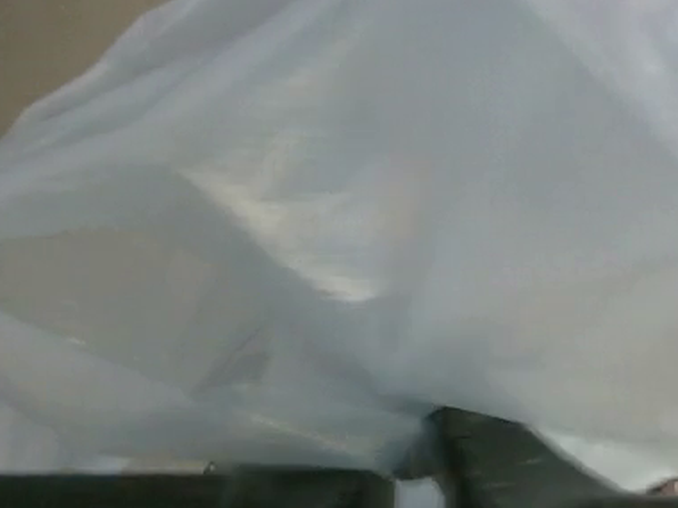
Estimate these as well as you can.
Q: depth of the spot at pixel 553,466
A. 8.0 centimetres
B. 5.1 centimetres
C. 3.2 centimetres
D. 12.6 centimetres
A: A
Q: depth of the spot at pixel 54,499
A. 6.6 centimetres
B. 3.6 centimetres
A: B
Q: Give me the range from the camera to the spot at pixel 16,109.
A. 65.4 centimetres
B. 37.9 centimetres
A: B
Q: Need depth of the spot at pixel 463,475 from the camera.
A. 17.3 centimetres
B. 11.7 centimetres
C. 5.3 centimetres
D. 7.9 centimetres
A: D
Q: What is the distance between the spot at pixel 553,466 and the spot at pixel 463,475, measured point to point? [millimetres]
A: 11 millimetres
